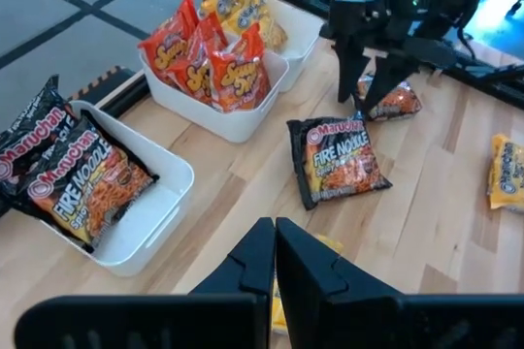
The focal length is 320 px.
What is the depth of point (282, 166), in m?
0.483
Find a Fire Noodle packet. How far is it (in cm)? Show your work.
Position in the image: (335, 163)
Opposite edges: (326, 117), (347, 195)
Span in pixels = sqrt((347 - 326)**2 + (195 - 117)**2) = 81 px
Real span ~ 11.6 cm
Distance = focal length * real span / span in pixels = 320 * 11.6 / 81 = 45.8 cm
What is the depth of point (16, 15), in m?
1.835
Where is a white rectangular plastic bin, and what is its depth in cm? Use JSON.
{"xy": [149, 208], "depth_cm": 40.8}
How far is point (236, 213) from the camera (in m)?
0.429
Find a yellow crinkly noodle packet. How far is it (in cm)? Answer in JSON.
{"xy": [520, 171], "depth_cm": 49.2}
